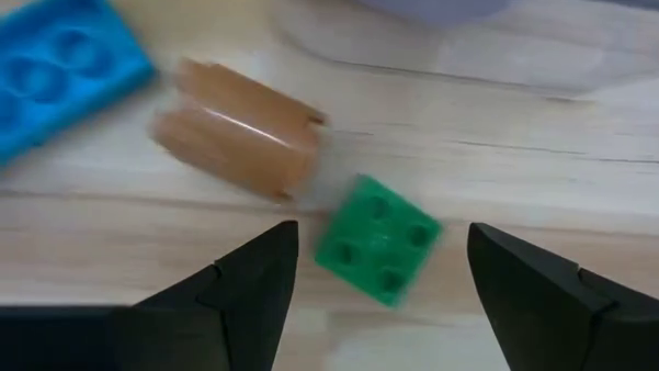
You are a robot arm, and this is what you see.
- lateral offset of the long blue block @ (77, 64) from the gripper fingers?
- The horizontal offset in the image from the tool tip to the long blue block @ (77, 64) is 9.3 cm left.
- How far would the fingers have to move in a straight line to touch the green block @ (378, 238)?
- The Euclidean distance from the gripper fingertips to the green block @ (378, 238) is 0.5 cm.
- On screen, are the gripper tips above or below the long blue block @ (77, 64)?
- In the 2D image, the gripper tips are below the long blue block @ (77, 64).
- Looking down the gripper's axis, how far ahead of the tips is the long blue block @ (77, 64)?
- The along-axis distance from the fingertips to the long blue block @ (77, 64) works out to 1.6 cm.
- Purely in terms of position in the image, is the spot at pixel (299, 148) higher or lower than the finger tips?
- The spot at pixel (299, 148) is higher in the image.
